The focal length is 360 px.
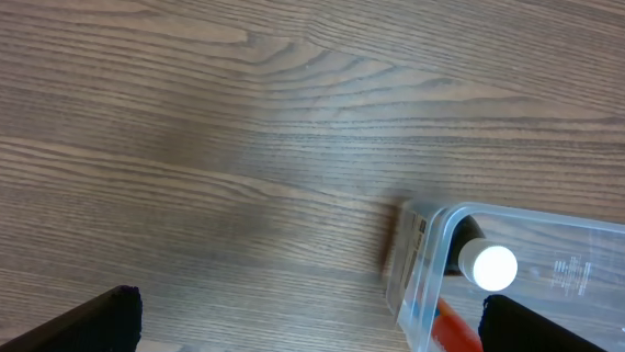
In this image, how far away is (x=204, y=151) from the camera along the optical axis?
30.6cm

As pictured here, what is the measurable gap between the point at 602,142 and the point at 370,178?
24.0 centimetres

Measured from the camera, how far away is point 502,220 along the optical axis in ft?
1.137

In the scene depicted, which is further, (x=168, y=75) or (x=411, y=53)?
(x=411, y=53)

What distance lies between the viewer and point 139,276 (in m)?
0.308

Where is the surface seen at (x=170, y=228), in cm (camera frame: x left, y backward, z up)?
(12.4, -30.8, -4.6)

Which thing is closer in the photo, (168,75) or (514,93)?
(168,75)

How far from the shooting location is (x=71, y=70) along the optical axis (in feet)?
0.942

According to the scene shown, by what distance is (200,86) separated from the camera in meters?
0.301

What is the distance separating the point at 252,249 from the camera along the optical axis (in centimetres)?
31.8

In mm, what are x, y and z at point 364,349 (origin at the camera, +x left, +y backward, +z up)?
(-50, -341, -167)

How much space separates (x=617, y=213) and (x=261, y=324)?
375mm

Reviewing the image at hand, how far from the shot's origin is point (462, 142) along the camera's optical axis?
0.334 metres

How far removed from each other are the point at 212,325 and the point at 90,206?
0.485 ft

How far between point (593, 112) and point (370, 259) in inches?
10.36

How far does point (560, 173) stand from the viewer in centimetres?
35.0

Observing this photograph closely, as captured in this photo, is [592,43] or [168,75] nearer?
[168,75]

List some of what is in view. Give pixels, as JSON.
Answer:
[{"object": "clear plastic rectangular container", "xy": [571, 273]}]
